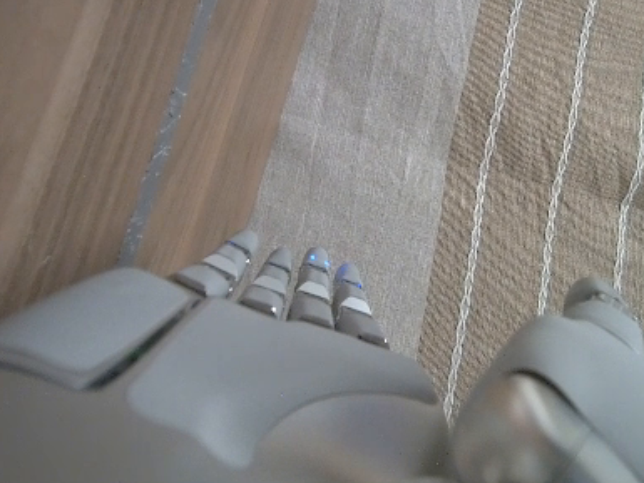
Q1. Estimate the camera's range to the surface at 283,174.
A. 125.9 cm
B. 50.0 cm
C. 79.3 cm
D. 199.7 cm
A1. B. 50.0 cm

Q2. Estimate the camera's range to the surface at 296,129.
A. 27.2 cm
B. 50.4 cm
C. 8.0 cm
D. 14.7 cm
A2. B. 50.4 cm

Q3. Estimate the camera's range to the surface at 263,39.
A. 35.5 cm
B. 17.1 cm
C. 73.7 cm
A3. A. 35.5 cm

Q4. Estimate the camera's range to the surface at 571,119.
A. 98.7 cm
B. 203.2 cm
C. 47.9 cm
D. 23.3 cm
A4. C. 47.9 cm

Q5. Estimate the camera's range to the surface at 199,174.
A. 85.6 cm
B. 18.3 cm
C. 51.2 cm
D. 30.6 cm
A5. D. 30.6 cm

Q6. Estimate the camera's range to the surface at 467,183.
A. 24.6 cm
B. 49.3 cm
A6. B. 49.3 cm

